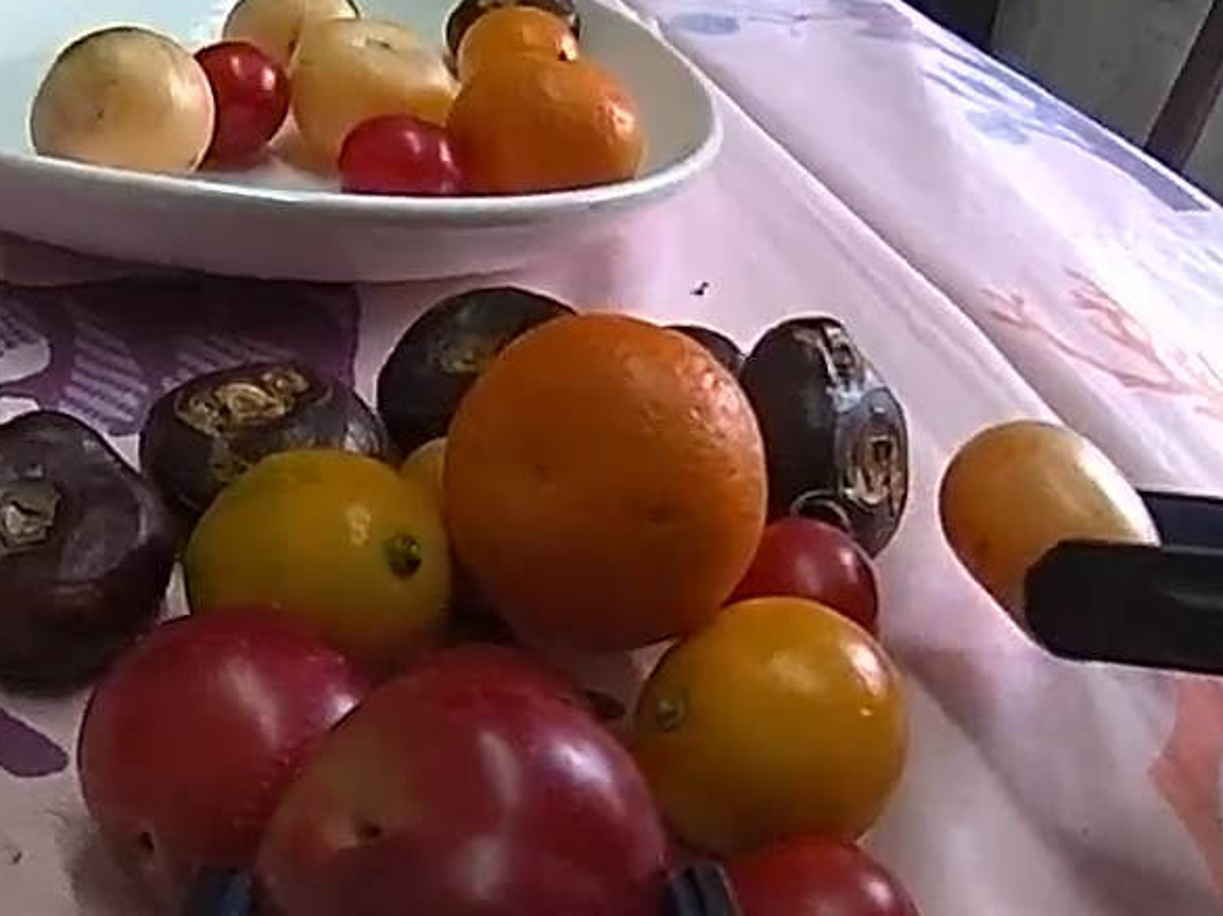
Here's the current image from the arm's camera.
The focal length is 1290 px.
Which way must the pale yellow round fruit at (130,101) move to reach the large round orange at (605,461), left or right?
Right.
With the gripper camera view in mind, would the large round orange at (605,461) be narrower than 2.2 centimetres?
No.
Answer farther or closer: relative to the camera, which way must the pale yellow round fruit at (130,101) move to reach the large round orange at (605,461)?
Closer.
